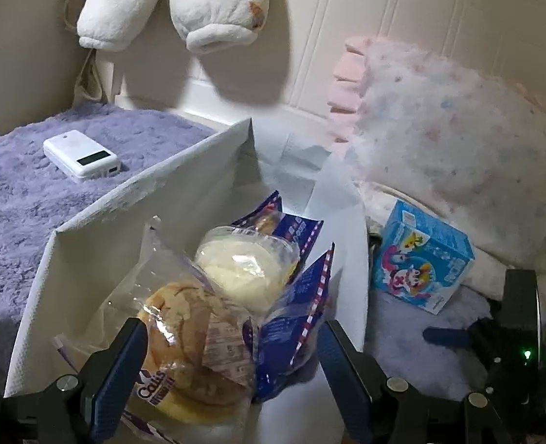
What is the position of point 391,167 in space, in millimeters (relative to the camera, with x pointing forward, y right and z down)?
(357, 151, -71)

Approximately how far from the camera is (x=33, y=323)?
0.266ft

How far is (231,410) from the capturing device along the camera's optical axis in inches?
5.35

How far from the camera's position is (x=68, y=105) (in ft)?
1.712

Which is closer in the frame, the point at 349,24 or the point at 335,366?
the point at 335,366

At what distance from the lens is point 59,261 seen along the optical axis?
11.9 cm

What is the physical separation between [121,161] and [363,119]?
1.082 ft

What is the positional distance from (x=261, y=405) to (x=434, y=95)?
372 mm

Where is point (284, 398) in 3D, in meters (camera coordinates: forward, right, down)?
(0.151, 0.010, 0.101)

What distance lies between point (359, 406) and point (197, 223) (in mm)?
226

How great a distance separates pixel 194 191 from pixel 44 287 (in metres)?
0.163

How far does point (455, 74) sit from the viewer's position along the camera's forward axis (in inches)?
12.42

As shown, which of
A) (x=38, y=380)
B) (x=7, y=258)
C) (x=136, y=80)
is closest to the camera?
(x=38, y=380)

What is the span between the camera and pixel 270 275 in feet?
0.692

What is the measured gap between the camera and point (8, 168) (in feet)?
0.903

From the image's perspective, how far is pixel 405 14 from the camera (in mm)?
353

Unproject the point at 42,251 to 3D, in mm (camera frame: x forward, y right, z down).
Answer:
(200, -196, 22)

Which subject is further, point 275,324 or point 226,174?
point 226,174

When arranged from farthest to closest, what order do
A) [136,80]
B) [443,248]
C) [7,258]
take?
[136,80]
[443,248]
[7,258]

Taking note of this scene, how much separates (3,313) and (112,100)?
21.83 inches

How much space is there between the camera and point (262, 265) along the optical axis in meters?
0.212

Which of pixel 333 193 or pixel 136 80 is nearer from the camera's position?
pixel 333 193

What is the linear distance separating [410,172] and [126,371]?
0.365 metres
